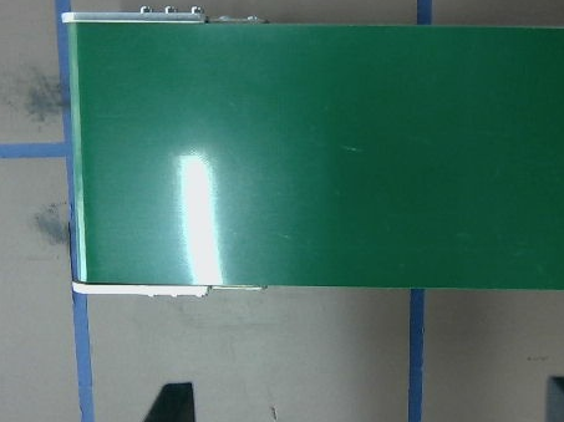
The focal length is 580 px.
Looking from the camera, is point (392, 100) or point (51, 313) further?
point (51, 313)

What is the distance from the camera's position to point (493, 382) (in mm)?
413

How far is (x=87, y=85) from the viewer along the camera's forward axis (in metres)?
0.33

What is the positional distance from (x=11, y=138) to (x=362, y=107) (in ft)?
0.82

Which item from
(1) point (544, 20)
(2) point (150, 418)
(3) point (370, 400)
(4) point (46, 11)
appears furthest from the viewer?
(3) point (370, 400)

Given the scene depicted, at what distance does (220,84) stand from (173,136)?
0.04 metres

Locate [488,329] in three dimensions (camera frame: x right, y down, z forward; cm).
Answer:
(14.8, 8.5, 40.6)

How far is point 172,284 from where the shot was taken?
345mm

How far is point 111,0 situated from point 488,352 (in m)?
0.36

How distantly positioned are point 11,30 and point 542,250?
0.37m

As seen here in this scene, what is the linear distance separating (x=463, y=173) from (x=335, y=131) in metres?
0.08

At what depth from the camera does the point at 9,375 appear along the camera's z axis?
44.4 centimetres

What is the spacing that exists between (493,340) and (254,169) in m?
0.22

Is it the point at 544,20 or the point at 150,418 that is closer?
the point at 150,418

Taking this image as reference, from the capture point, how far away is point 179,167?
0.34 m

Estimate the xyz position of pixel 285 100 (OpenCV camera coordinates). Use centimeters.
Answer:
(0.2, -6.3, 32.4)

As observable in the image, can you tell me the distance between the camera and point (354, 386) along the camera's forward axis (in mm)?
423

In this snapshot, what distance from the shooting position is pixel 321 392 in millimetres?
426

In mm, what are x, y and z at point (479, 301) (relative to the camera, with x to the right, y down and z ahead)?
(140, 65, 403)

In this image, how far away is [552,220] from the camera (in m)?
0.32

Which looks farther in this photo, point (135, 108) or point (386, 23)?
point (386, 23)

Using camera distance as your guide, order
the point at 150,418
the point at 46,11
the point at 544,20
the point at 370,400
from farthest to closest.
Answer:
1. the point at 370,400
2. the point at 46,11
3. the point at 544,20
4. the point at 150,418

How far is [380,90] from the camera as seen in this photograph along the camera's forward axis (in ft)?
1.04
